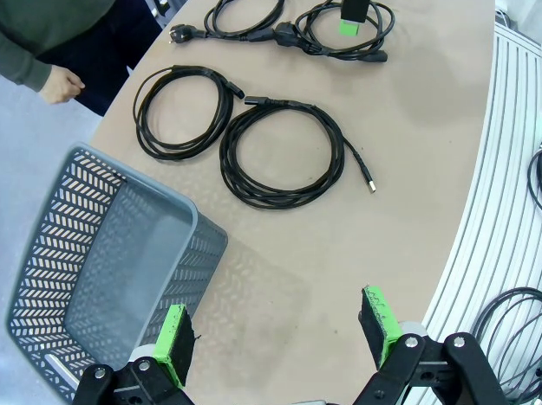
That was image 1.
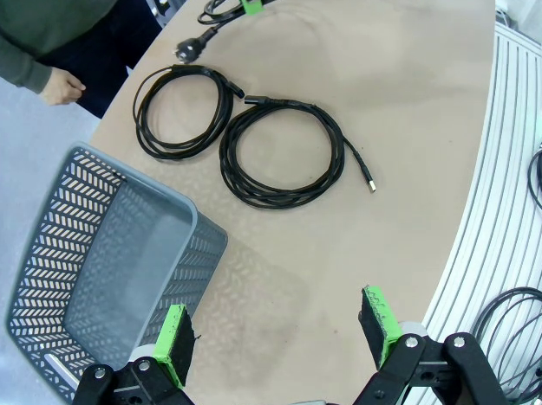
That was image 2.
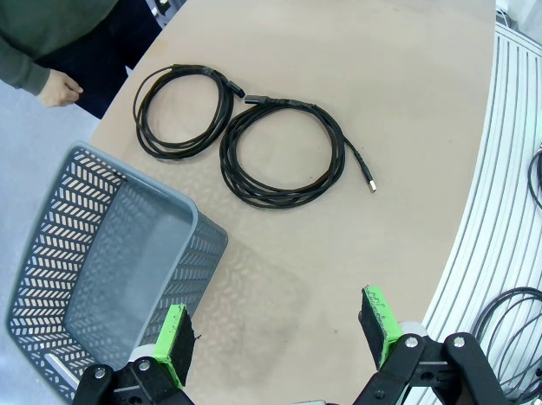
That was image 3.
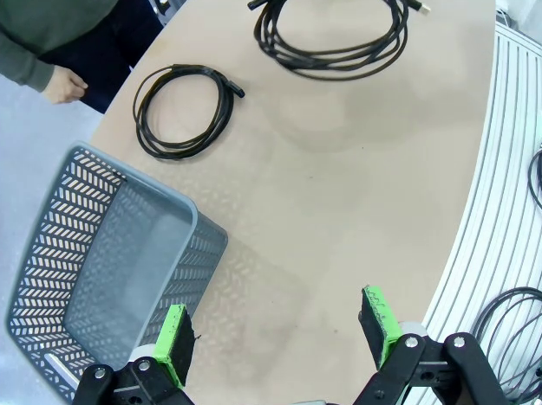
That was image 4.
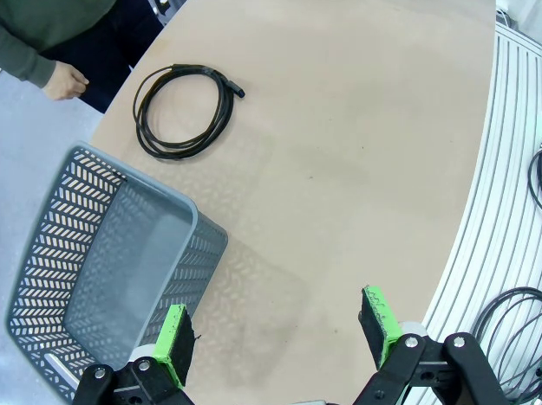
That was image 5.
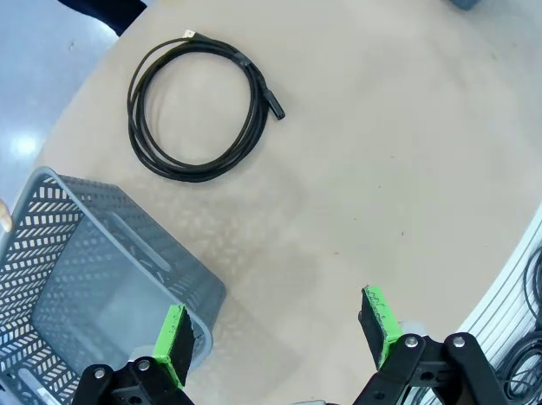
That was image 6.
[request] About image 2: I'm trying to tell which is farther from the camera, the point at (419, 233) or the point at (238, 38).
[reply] the point at (238, 38)
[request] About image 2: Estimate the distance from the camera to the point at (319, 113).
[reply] 42.0 cm
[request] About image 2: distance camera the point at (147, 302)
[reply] 41.6 cm
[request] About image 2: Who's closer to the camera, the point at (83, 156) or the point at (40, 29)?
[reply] the point at (83, 156)
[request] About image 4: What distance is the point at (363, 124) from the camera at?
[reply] 42.3 cm
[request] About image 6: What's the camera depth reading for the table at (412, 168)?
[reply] 35.2 cm
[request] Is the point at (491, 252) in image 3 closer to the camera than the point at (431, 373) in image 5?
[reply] no
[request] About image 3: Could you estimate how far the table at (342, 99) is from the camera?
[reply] 43.7 cm
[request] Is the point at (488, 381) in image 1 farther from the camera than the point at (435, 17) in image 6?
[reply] no
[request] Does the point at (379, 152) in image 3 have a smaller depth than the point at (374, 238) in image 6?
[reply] no
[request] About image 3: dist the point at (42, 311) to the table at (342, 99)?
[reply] 56.4 cm
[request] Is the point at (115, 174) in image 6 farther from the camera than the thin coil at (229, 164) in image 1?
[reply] no
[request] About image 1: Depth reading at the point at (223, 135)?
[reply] 44.6 cm
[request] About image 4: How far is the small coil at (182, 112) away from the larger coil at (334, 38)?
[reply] 27.5 cm
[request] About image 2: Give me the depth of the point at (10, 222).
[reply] 135.4 cm
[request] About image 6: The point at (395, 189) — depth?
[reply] 35.1 cm
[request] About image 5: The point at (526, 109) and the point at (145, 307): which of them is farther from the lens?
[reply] the point at (526, 109)
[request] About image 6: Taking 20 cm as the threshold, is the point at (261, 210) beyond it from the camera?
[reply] yes
